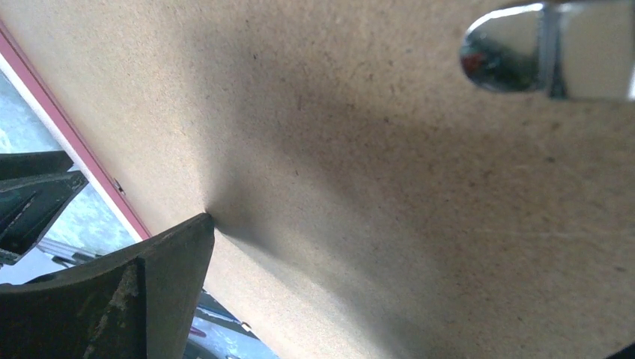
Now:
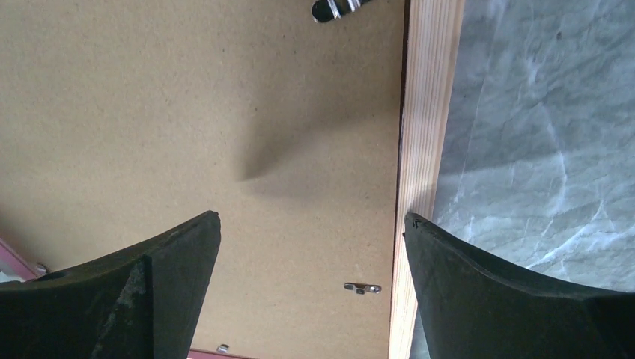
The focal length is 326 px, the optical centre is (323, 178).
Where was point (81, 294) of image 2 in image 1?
on the gripper
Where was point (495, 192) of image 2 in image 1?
out of view
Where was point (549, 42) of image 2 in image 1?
out of view
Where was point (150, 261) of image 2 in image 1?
on the gripper
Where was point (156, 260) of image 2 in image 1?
on the gripper
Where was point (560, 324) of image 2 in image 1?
on the gripper
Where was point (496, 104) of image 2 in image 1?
out of view
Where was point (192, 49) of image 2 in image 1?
out of view
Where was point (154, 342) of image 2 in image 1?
on the gripper
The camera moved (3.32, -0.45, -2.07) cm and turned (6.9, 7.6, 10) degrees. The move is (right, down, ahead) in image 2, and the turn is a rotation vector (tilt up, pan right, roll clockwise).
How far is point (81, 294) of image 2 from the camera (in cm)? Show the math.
In image 1: it moves with the camera, so can't triangulate
Depth by eye ≈ 6.5 cm
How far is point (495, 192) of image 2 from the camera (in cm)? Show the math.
In image 1: out of view, so can't triangulate
Depth by eye ≈ 15.8 cm
